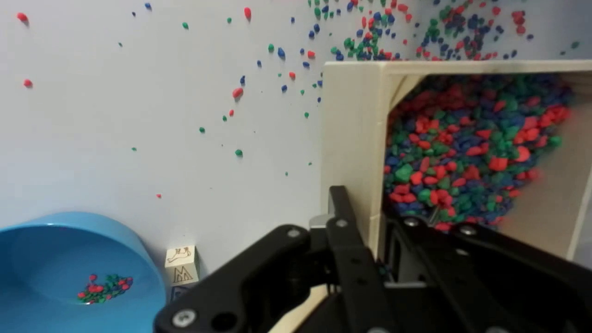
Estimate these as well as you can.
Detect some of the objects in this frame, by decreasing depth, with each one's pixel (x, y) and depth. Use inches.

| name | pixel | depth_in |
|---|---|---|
| blue bowl | [68, 272] | 14.0 |
| red pebble | [416, 179] | 7.5 |
| green pebble | [402, 175] | 7.4 |

